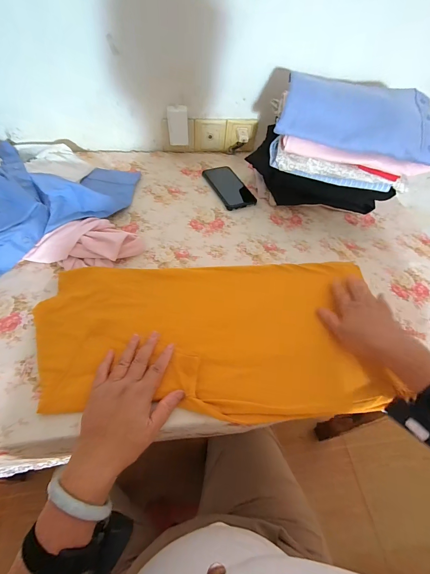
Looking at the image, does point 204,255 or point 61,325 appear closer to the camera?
point 61,325

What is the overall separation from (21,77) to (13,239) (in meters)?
0.43

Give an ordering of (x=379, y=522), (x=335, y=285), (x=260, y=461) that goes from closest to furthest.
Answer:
1. (x=335, y=285)
2. (x=260, y=461)
3. (x=379, y=522)

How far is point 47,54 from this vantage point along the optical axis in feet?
2.03

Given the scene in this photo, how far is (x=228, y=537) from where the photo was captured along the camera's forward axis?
1.062 feet

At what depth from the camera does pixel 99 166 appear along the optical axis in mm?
712

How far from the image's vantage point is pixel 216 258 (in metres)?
0.55

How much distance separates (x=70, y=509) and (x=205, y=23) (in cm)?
88.2

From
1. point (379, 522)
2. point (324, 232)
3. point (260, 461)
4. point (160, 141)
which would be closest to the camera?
point (260, 461)

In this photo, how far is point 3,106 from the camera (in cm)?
65.6

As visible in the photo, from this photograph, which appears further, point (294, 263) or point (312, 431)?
point (312, 431)

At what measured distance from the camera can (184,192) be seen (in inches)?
26.09

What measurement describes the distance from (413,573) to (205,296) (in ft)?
3.87

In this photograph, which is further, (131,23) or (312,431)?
(312,431)

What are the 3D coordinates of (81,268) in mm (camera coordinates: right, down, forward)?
(-235, -33, 483)

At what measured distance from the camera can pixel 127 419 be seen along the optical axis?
33.7 cm

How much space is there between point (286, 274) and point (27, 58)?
29.51 inches

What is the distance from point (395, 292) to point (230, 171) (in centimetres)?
48.1

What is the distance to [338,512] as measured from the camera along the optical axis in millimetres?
1022

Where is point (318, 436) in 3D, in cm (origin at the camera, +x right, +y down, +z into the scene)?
(40.5, 58.3, 106.8)

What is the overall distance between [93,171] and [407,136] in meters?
0.67

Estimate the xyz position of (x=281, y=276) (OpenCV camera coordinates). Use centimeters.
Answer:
(12.4, -1.9, 51.0)

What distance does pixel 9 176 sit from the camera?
0.56m
